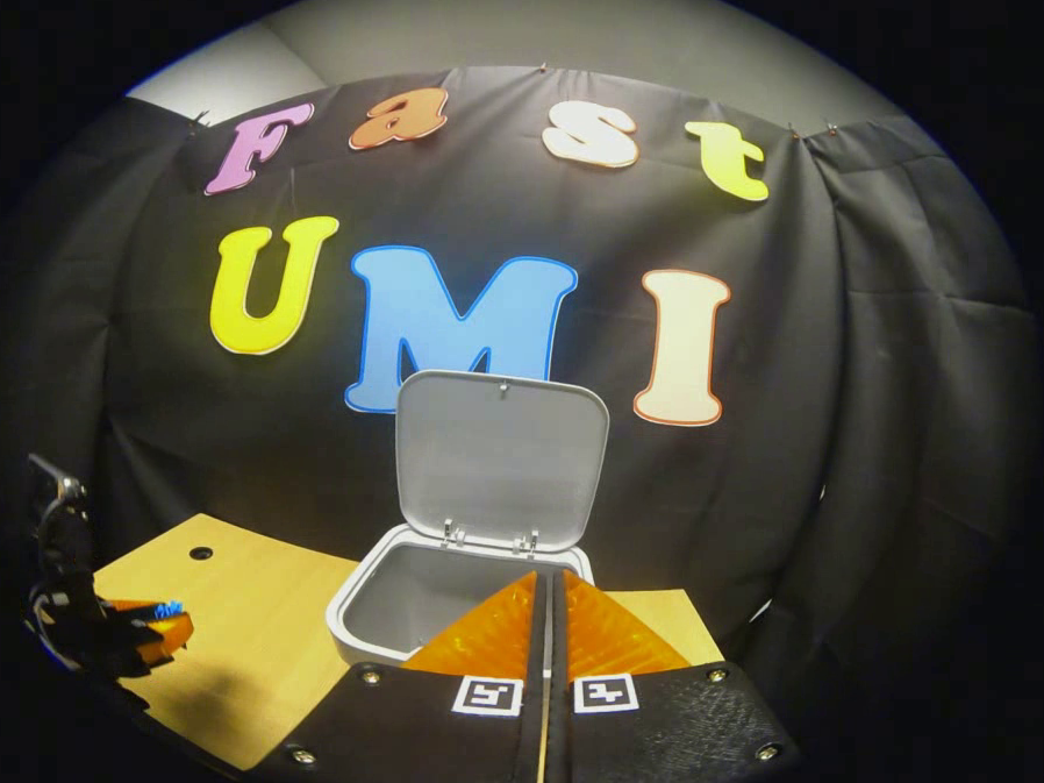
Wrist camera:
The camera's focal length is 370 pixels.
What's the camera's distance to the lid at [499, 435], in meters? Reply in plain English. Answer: The distance from the camera to the lid at [499, 435] is 0.32 meters.
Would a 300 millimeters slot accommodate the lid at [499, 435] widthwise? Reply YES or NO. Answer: YES
